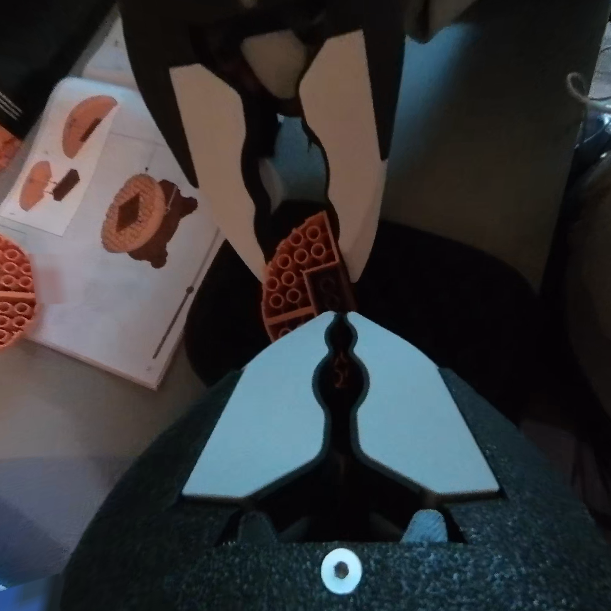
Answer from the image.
which farther the spot at (444, 297) vs the spot at (199, 282) - the spot at (199, 282)
range to the table located at (29, 415) - 21.4cm
measured depth of the spot at (147, 229) - 24.1cm
the white instruction sheet located at (107, 285) observed depth - 23.3cm
the spot at (77, 168) rearward offset from the spot at (431, 396) - 18.9cm
the white instruction sheet located at (107, 285) to the table located at (29, 415) straight line - 8.9cm
camera depth of the spot at (261, 125) - 14.6cm
the spot at (375, 63) z-depth - 12.5cm
